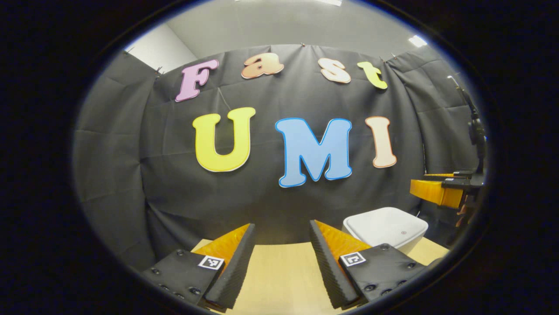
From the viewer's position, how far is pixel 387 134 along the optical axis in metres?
0.604

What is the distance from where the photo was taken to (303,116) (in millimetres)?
615

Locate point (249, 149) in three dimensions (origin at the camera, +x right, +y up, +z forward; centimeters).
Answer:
(-13.0, 6.1, 61.0)

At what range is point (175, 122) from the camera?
622 mm

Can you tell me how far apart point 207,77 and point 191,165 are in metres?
0.611

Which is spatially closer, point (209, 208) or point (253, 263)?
point (253, 263)

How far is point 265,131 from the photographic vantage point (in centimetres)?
61.3

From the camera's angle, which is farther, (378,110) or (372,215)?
(378,110)

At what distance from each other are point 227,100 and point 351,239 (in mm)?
766

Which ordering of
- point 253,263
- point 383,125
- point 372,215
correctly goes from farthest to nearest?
point 383,125, point 253,263, point 372,215

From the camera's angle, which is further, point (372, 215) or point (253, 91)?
point (253, 91)

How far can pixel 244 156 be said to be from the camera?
1.976 ft

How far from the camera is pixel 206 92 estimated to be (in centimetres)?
62.8

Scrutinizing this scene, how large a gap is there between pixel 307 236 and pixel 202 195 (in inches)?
22.88

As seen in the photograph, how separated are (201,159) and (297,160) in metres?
0.456

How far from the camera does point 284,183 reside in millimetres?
607

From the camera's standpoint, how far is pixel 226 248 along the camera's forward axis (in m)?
0.085

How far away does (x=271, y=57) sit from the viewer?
2.054 ft

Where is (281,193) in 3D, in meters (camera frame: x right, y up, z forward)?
(0.010, -0.162, 0.608)

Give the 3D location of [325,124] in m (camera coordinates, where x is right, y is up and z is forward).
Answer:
(0.219, 0.198, 0.612)

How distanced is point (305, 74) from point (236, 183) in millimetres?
733

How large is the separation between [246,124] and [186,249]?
996 millimetres

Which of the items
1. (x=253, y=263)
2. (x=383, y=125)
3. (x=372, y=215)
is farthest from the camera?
(x=383, y=125)
